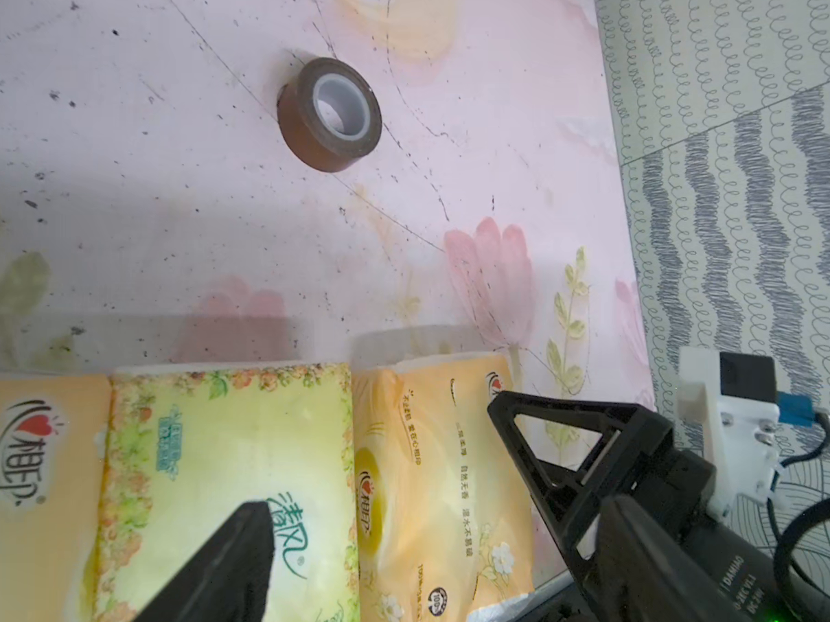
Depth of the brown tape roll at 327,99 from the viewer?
Estimated at 26.5 centimeters.
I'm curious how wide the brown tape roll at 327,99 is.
Something like 6.0 centimeters.
